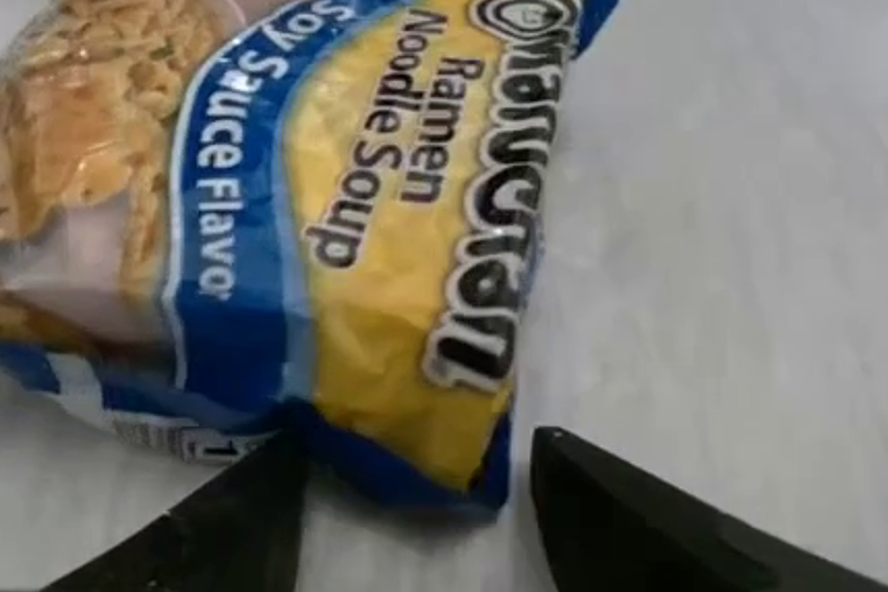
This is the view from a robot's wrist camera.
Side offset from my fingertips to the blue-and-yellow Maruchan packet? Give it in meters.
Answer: That's 0.028 meters to the left.
